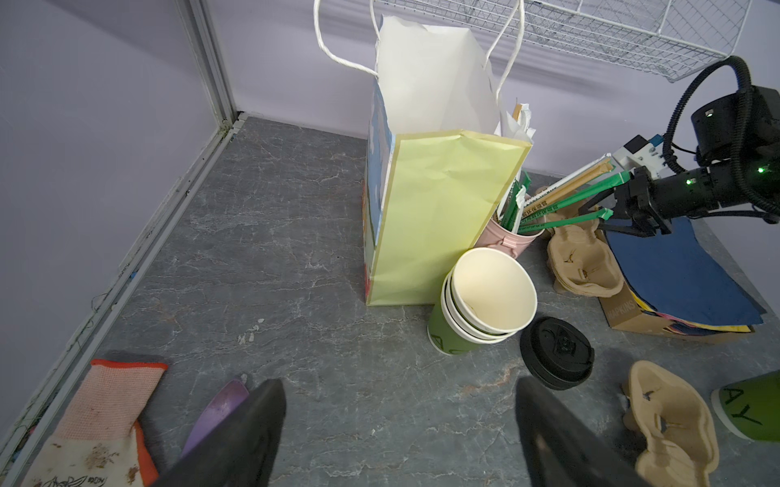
- How far must the jaws travel forward to reach the level of the bag seen at (448, 146), in inches? Just the number.
= 5.9
- quick check: the bag seen at (448, 146) left or right of the tool tip
= right
- tell me up or down in the wrist image to point at the bag seen at (448, 146)
= up
